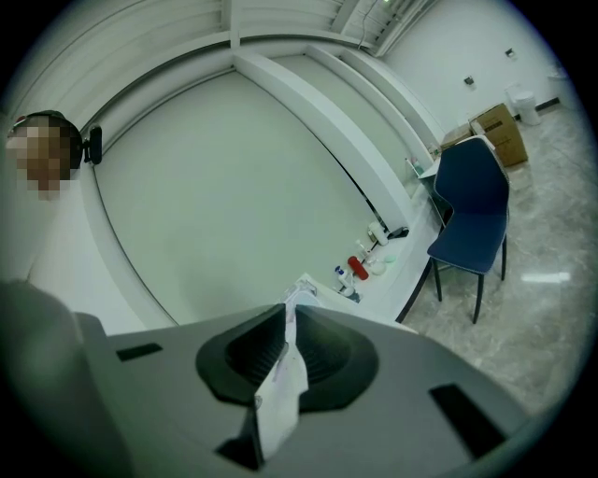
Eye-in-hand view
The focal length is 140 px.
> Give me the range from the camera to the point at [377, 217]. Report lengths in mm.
1019 mm
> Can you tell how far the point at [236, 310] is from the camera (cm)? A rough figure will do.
69 cm
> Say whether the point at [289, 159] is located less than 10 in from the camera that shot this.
no
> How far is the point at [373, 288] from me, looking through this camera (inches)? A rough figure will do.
29 in
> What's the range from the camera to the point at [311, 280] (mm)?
561 mm
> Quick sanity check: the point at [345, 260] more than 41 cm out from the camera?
yes
